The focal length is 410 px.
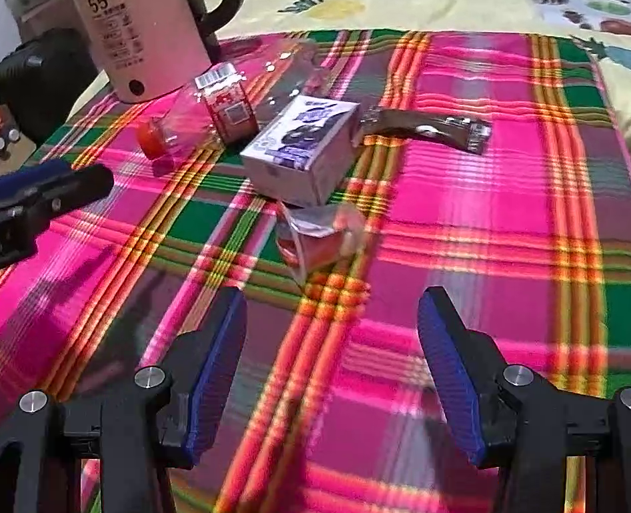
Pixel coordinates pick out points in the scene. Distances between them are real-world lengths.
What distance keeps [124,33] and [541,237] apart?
0.41m

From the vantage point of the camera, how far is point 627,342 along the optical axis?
0.16 meters

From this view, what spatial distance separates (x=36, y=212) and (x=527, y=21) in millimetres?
696

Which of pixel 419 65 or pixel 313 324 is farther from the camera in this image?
pixel 419 65

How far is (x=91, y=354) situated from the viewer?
0.22 meters

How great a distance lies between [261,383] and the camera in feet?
0.64

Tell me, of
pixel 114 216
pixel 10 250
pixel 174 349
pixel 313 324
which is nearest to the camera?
pixel 174 349

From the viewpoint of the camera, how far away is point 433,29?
0.54 metres

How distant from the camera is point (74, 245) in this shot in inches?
11.22

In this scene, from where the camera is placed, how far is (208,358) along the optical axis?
0.09m

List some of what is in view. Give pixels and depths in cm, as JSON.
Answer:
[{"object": "carton", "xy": [301, 151], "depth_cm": 23.4}, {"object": "crumpled cup", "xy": [321, 231], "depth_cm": 20.7}]

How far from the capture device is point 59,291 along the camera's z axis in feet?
0.85

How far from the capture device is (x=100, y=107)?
435 millimetres

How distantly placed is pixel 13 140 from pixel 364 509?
4.001 ft

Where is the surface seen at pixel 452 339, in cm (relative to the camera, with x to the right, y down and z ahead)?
(3.3, 2.1, 9.5)

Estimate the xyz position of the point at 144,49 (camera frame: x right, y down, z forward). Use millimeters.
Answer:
(-183, -211, 365)

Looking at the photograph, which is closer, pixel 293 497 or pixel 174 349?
pixel 174 349

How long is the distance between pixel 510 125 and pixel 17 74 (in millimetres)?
1111
